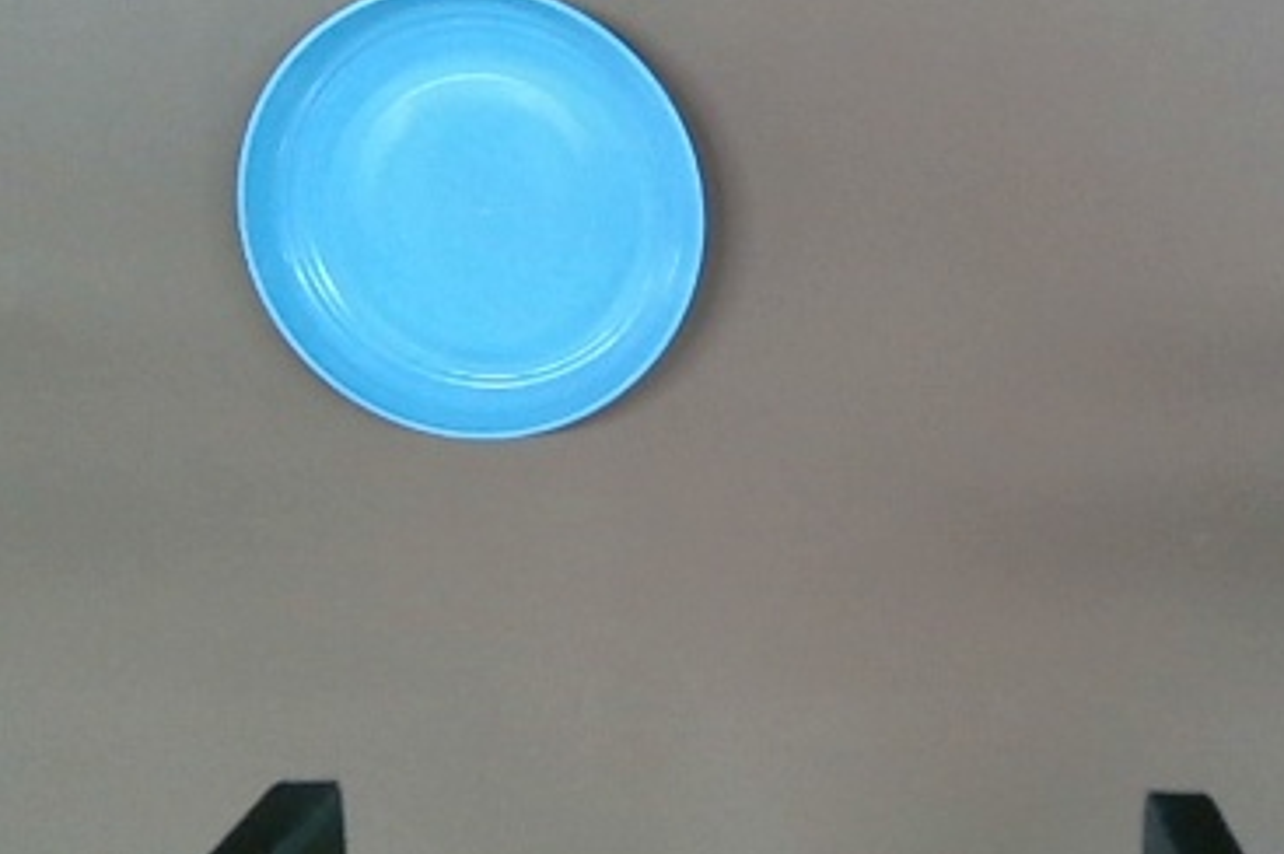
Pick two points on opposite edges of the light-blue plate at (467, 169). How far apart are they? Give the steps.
Real span ≈ 20.1 cm
Edge pixels: (239, 208), (704, 208)
Apparent span = 704 − 239 = 465 px
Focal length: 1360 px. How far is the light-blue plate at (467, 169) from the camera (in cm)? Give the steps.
Distance = focal length × real span / apparent span = 1360 × 20.1 / 465 = 58.8 cm
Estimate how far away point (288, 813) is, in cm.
13.8
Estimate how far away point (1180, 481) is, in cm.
63.8
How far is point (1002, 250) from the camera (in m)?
0.611
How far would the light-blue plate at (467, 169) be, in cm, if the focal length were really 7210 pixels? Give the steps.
Distance = focal length × real span / apparent span = 7210 × 20.1 / 465 = 311.7 cm
